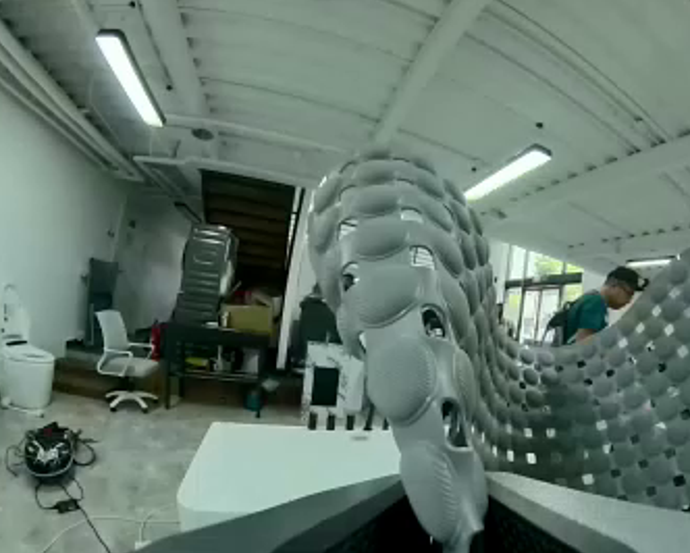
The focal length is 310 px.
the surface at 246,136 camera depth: 11.3 feet
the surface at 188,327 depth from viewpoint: 10.8 feet
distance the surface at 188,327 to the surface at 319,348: 4.5 feet
